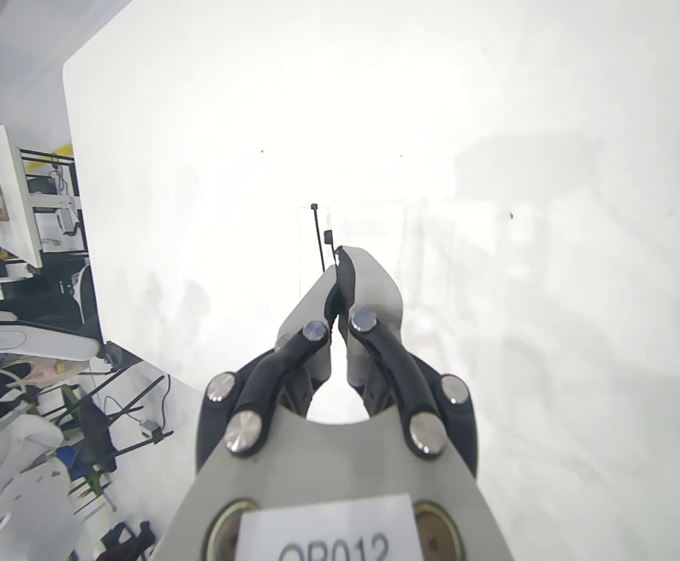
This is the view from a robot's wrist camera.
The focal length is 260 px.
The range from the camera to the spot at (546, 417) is 17 centimetres.
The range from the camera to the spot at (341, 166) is 22 centimetres.
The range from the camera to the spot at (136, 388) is 245 centimetres.
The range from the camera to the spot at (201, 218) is 33 centimetres.
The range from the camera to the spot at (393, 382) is 7 centimetres.
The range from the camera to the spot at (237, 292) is 32 centimetres.
